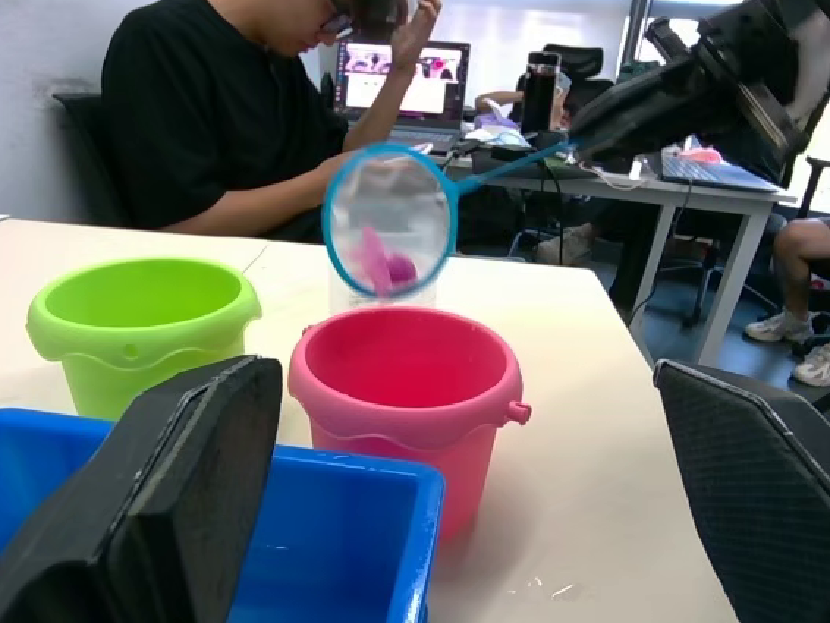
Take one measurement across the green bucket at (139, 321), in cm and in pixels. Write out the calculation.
Actual size ≈ 11.7 cm
Edges: (60, 363), (237, 270)
Size in the image = √((237 - 60)² + (363 - 270)²) = 200 px
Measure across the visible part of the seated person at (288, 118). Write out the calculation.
Actual size ≈ 46.7 cm
Edges: (103, 118), (395, 118)
Size in the image = 395 - 103 = 292 px
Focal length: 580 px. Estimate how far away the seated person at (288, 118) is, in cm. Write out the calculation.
Depth = focal length × actual size / size in the image = 580 × 46.7 / 292 = 92.8 cm
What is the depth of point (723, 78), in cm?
27.4
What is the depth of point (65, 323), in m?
0.303
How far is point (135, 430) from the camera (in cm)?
6.6
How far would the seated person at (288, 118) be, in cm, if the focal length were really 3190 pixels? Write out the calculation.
Depth = focal length × actual size / size in the image = 3190 × 46.7 / 292 = 510.2 cm
